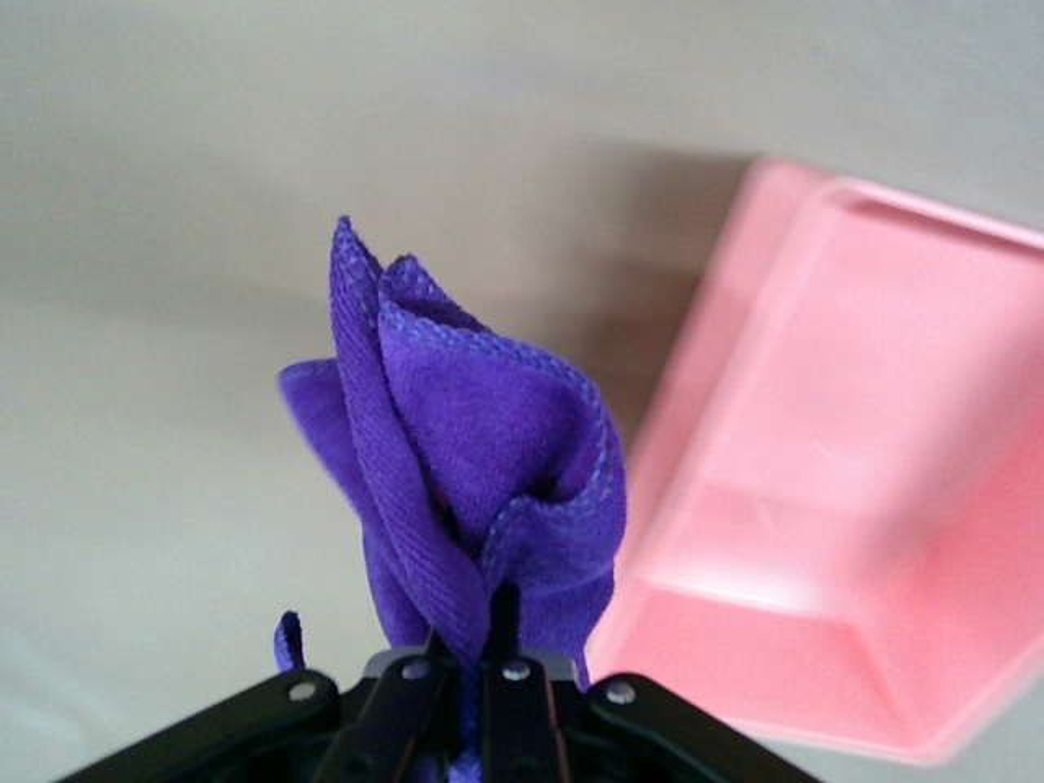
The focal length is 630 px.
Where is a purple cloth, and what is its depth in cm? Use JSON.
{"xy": [468, 447], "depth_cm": 18.0}
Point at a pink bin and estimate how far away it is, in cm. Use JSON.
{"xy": [832, 563], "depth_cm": 45.6}
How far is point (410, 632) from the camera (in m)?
0.185
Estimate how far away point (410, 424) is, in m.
0.178
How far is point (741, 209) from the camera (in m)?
0.329
